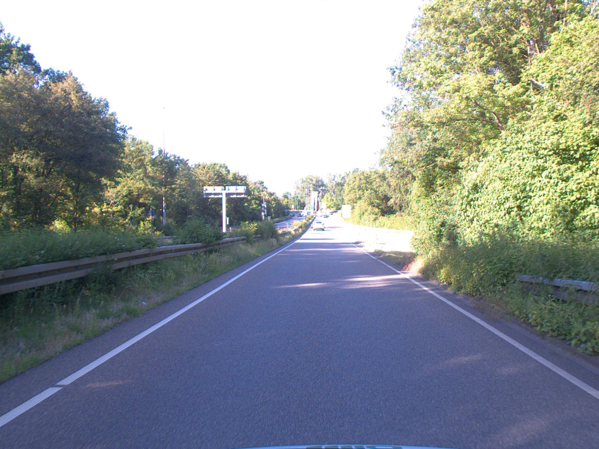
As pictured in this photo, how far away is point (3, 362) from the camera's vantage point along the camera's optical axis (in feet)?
21.6

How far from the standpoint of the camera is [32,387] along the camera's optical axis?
5756 mm

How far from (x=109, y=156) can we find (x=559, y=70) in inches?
1088

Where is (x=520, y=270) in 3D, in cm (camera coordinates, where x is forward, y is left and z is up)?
(1092, -405, -81)

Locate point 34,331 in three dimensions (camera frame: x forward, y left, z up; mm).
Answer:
(7887, 3389, -1311)

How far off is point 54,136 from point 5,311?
24.9 m

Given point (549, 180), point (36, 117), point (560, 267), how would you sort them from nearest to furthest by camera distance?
point (560, 267) < point (549, 180) < point (36, 117)

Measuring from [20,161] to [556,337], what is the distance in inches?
1098

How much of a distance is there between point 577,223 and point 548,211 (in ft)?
3.50

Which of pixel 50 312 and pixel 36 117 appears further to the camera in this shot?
pixel 36 117

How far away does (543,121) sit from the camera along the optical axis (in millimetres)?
15910

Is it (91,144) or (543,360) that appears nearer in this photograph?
(543,360)

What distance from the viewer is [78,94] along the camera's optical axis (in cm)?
3709

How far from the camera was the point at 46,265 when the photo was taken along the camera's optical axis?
883 centimetres

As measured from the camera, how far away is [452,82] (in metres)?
21.2

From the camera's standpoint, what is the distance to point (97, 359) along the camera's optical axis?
695cm

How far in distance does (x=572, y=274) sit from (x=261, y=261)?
17972 millimetres

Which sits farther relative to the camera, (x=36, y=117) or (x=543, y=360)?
(x=36, y=117)

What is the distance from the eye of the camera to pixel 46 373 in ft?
20.9

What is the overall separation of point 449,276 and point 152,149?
41971 mm

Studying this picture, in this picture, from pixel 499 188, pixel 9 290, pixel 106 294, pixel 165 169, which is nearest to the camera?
pixel 9 290

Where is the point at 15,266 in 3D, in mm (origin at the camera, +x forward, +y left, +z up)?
(7911, 3644, -518)

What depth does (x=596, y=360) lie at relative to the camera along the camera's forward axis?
22.4ft
